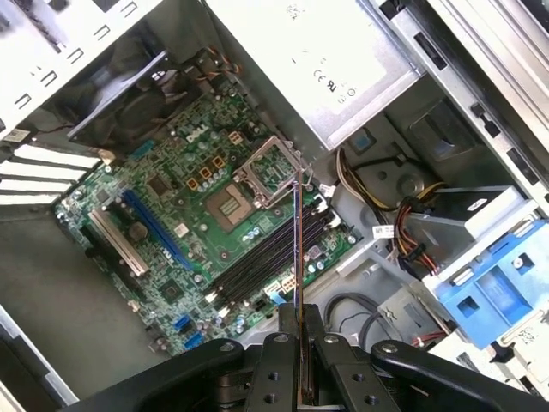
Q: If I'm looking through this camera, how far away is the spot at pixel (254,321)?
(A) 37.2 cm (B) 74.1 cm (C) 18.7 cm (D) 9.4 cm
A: (A) 37.2 cm
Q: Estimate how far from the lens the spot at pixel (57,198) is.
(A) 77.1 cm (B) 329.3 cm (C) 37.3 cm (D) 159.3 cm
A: (C) 37.3 cm
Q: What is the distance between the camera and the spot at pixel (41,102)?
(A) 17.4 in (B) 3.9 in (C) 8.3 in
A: (C) 8.3 in
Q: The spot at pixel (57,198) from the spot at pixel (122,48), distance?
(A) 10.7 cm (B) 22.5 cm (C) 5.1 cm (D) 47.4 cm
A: (B) 22.5 cm
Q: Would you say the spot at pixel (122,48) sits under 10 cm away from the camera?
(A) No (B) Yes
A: (A) No
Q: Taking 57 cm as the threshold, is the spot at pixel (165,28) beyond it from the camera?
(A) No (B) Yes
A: (A) No
